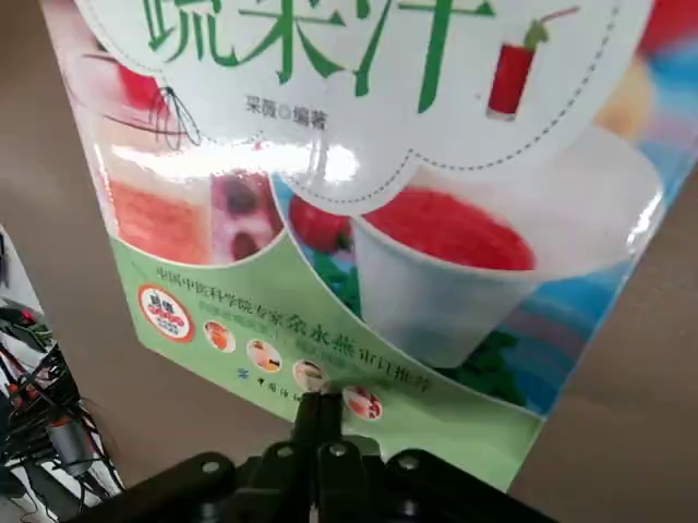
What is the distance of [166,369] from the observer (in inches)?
12.46

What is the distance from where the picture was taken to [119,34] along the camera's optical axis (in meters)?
0.138

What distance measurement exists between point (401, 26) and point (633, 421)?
0.161m

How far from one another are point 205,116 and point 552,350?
0.437ft

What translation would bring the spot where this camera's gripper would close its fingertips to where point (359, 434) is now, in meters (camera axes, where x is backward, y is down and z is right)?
(-0.024, 0.018, 0.012)

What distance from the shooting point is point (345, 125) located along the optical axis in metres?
0.120

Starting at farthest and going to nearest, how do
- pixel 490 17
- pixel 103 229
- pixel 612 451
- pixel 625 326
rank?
pixel 103 229, pixel 612 451, pixel 625 326, pixel 490 17

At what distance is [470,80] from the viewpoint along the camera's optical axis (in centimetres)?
10.2

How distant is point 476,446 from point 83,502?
0.729 metres

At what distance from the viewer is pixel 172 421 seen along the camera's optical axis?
0.351 metres

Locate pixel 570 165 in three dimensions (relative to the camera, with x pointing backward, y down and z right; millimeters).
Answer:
(-102, -24, 54)

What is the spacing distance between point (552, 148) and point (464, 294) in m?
0.048

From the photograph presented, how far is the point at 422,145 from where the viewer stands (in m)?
0.114

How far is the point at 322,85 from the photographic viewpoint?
118mm

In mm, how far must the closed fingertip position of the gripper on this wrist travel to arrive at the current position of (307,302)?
41

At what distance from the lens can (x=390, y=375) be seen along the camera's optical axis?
0.157m

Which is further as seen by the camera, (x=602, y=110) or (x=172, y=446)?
(x=172, y=446)

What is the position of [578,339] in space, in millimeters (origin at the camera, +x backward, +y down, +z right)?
(-125, 23, 68)

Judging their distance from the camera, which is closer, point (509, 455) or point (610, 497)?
point (509, 455)

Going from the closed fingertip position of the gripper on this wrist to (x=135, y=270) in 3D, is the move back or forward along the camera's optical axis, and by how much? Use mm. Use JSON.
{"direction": "forward", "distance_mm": 42}

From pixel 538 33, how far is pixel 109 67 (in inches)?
5.41

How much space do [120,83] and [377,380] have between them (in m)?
0.142

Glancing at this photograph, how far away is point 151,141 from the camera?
0.155 metres

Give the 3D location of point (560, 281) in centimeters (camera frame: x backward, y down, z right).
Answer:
(-11.7, 0.5, 5.8)

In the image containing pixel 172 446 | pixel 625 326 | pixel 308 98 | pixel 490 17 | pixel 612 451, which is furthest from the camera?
pixel 172 446

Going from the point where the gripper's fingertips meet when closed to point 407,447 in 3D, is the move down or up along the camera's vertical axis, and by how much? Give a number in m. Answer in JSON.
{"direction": "down", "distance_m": 0.020}

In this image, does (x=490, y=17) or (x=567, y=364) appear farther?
(x=567, y=364)
